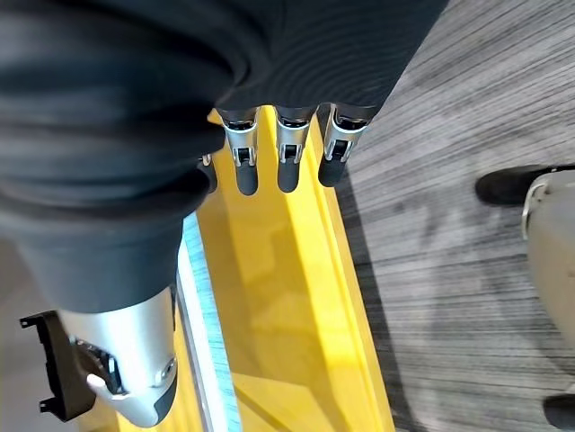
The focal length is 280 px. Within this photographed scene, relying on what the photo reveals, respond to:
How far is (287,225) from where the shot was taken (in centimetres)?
62.7

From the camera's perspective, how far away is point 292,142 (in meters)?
0.152

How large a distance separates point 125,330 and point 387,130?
2.267ft

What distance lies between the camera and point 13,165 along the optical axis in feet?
0.152

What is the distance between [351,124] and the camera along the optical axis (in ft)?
0.413

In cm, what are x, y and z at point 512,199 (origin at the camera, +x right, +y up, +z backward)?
(42.9, 5.4, -50.7)

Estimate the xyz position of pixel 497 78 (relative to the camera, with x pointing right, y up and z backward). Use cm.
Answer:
(40.2, 27.1, -50.5)

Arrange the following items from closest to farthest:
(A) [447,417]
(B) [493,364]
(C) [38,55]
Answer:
(C) [38,55]
(B) [493,364]
(A) [447,417]

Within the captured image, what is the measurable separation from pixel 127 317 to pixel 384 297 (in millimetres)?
712

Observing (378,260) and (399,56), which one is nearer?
(399,56)

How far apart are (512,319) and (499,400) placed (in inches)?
6.75

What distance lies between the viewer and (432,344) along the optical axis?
0.628 m

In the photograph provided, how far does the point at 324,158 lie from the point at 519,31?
0.591 metres

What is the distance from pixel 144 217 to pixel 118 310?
2.6 cm

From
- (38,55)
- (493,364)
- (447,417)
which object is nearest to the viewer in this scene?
(38,55)

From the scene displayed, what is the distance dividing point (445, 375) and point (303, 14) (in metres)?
0.763

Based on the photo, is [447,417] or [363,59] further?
[447,417]

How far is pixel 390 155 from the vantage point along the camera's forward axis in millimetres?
646

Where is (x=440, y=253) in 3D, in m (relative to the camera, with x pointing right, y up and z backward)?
(0.353, -0.050, -0.598)

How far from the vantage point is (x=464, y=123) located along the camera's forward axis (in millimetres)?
546

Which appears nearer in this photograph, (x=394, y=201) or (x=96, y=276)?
(x=96, y=276)

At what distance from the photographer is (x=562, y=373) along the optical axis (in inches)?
19.00

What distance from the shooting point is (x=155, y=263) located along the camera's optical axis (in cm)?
6.6
